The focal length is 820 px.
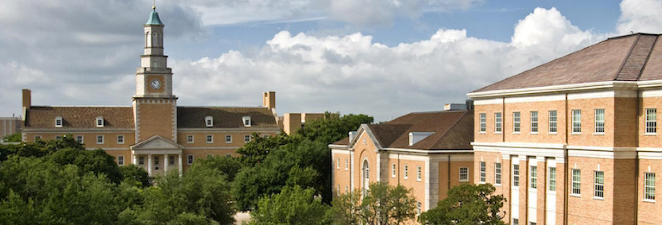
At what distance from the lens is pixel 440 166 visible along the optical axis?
2170 inches

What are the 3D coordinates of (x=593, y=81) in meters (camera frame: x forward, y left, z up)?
(40.53, -12.95, 1.51)

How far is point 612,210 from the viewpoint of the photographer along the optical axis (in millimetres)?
39562

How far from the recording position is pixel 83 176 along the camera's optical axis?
6025cm

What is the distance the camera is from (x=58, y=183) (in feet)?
146

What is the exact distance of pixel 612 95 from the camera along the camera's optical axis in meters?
39.5

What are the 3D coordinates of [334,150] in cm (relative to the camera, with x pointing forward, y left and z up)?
(7600, -29, -352)

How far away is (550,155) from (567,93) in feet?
11.6

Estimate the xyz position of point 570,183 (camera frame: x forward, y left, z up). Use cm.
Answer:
(4250, -1236, -365)

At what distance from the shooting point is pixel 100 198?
43.2 metres

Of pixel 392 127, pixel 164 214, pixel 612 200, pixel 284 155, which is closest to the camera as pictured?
pixel 612 200

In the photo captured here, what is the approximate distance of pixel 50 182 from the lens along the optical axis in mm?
44000

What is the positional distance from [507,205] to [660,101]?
12249mm

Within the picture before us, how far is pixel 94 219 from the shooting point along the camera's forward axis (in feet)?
133

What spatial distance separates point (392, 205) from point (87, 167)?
125 ft

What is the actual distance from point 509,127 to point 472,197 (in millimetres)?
8573

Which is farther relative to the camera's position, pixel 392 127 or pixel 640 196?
pixel 392 127

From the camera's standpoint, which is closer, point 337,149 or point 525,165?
point 525,165

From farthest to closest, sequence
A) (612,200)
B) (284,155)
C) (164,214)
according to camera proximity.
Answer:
(284,155)
(164,214)
(612,200)

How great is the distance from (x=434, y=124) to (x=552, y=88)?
1888cm

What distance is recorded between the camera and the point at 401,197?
51875 millimetres

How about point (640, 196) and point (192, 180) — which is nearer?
point (640, 196)

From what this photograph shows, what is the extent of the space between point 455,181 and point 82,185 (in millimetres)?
24023
